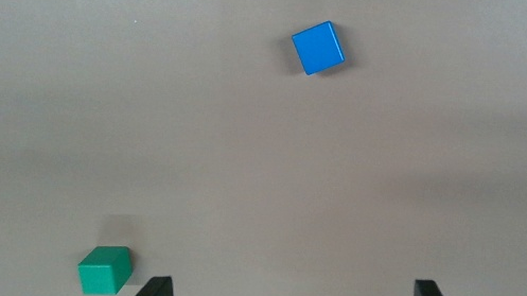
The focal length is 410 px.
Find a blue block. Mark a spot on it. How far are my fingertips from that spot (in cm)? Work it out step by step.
Where the fingertips would meet: at (298, 290), depth ≈ 16.4 cm
Blue block: at (318, 48), depth ≈ 48.0 cm
Ahead = object depth − fingertip depth = 48.0 − 16.4 = 31.6 cm
Right of the fingertips ≈ 0.3 cm
Down from the fingertips ≈ -16.8 cm
Total distance = √(ahead² + right² + down²) = √(31.6² + 0.3² + (-16.8)²) = 35.8 cm
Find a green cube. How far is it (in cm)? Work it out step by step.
Pixel: (104, 271)
Opposite edges: (104, 246), (104, 294)
Size in pixels = 294 − 246 = 48 px
Actual size ≈ 6.7 cm
Distance from the camera = focal length × actual size / size in pixels = 410 × 6.7 / 48 = 57.2 cm
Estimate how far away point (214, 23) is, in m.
0.519
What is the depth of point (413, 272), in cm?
61.6
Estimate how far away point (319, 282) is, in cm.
62.3
